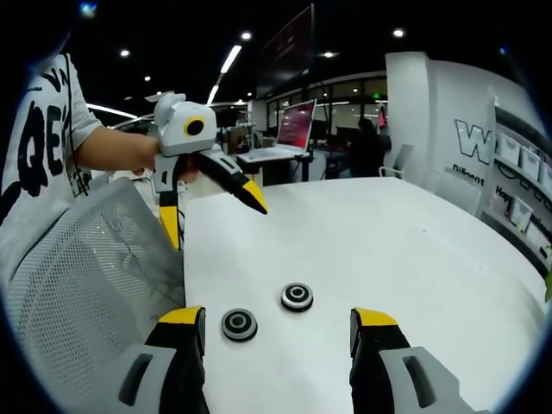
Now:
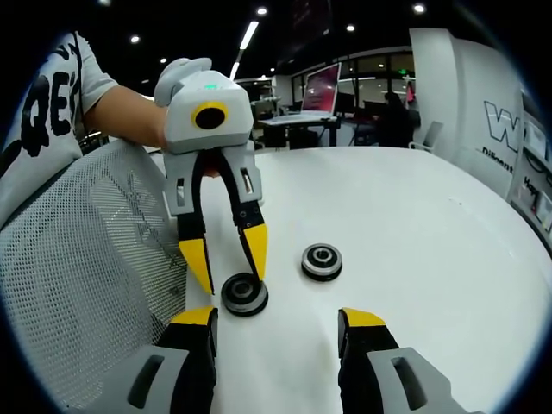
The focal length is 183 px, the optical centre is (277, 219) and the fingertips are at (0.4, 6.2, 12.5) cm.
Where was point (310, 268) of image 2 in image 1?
[287, 303]
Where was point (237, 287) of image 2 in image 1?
[234, 320]
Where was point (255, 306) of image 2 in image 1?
[248, 334]
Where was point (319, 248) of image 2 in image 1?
[294, 287]
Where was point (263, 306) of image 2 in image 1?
[254, 334]
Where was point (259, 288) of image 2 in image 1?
[250, 320]
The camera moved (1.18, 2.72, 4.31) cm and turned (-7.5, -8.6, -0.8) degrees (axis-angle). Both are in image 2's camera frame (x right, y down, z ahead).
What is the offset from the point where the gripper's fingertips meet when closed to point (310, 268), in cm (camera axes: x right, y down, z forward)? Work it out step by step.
In image 1: (287, 303)
Lens distortion: small
Corrected for the turn = (287, 303) rotated by (7.5, 8.6, 0.8) degrees = (313, 277)
Disparity in y = 277 - 268 = 9 px, too small to triangulate
Estimated depth ≈ 17.3 cm
Right of the camera ≈ 3.2 cm
Down from the camera ≈ 4.9 cm
From the fingertips = (right, down, depth) - fingertips = (3.2, 4.9, 17.3) - (0.4, 6.2, 12.5) = (2.8, -1.3, 4.8) cm
Between the fingers? no
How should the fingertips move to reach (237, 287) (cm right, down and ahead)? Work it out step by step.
In image 1: (234, 320)
Lens distortion: too large to triangulate
Estimated depth ≈ 15.6 cm
Right of the camera ≈ -3.7 cm
Down from the camera ≈ 6.3 cm
From the fingertips = (right, down, depth) - fingertips = (-3.7, 6.3, 15.6) - (0.4, 6.2, 12.5) = (-4.1, 0.1, 3.1) cm
Between the fingers? no
